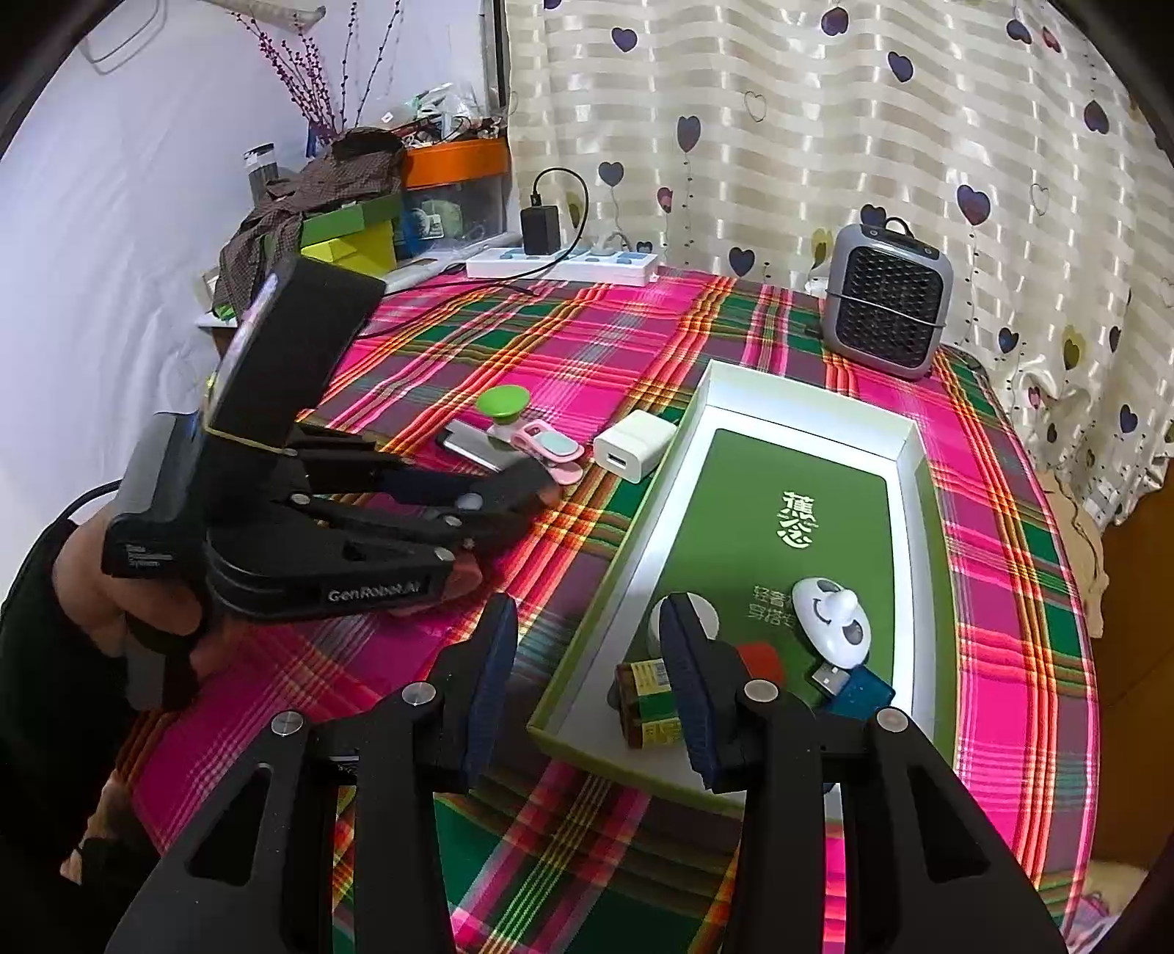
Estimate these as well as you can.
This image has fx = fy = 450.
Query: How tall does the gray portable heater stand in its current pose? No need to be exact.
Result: Approx. 126 mm
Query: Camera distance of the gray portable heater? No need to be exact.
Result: Approx. 297 mm
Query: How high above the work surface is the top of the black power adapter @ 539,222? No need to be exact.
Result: Approx. 85 mm
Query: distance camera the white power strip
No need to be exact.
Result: Approx. 485 mm
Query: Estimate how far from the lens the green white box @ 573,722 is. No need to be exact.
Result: Approx. 154 mm
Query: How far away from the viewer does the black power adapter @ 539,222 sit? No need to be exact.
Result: Approx. 504 mm
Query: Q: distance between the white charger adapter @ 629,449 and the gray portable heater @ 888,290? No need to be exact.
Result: Approx. 290 mm
